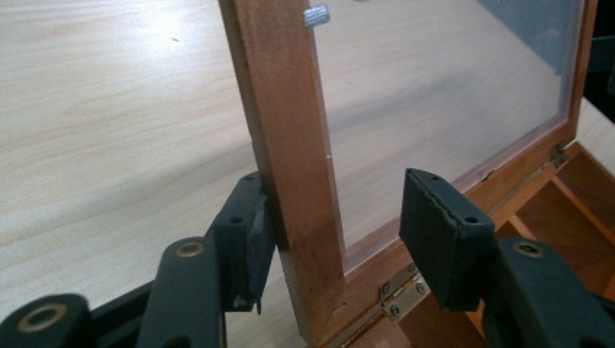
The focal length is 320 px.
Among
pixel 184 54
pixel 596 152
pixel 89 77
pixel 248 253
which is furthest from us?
pixel 596 152

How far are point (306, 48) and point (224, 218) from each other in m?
0.046

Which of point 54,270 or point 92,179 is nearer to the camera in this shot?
point 54,270

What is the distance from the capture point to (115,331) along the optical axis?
61mm

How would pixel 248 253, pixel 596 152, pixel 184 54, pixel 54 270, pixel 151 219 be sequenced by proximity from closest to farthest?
pixel 248 253 → pixel 54 270 → pixel 151 219 → pixel 184 54 → pixel 596 152

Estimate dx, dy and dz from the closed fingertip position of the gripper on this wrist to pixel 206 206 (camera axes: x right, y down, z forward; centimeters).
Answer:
(-6.4, 1.0, 5.5)

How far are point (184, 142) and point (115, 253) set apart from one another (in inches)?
2.75

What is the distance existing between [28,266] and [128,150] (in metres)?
0.068

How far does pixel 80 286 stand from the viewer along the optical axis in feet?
0.432

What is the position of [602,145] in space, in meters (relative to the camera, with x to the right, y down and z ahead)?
(0.351, -0.034, 0.372)

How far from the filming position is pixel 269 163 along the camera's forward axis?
0.078m

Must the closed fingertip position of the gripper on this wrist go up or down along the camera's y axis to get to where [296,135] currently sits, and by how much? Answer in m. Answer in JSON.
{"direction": "up", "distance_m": 0.017}

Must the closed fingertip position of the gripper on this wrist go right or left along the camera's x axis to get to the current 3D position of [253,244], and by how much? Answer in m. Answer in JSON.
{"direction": "left", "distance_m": 0.022}

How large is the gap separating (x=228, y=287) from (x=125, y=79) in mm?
175

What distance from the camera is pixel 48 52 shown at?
0.183 m

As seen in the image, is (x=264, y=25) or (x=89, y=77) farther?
(x=89, y=77)

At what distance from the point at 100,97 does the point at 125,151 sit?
40 mm

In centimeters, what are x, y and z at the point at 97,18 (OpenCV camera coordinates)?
(-14.1, -10.5, 20.9)

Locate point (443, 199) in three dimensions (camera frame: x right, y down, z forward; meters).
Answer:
(0.034, 0.006, 0.080)

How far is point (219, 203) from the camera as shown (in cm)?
17.2

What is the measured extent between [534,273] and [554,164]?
0.647 ft

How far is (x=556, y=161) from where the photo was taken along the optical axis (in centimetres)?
21.1

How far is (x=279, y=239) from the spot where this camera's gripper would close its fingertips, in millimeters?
33

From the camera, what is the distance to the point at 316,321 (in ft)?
0.296

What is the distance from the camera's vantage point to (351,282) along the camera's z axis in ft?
0.322

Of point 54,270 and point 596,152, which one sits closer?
point 54,270

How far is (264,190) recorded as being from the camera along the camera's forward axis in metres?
0.084
